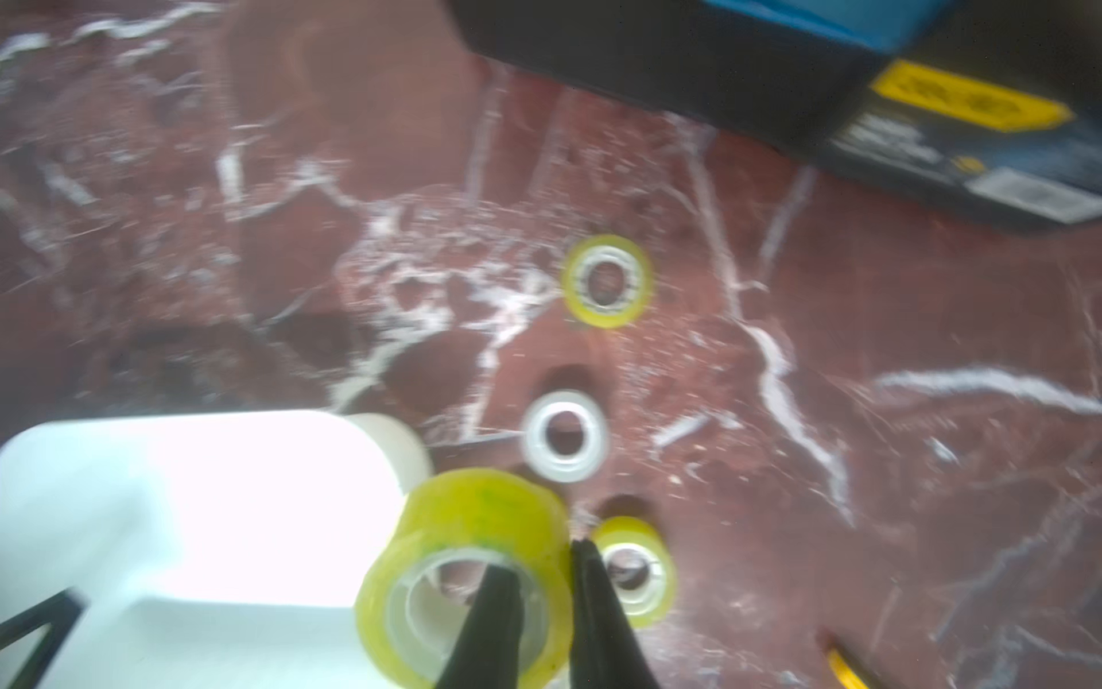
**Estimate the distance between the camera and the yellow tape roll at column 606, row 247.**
Approx. 21.5 cm

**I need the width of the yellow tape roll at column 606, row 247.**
Approx. 5.0 cm

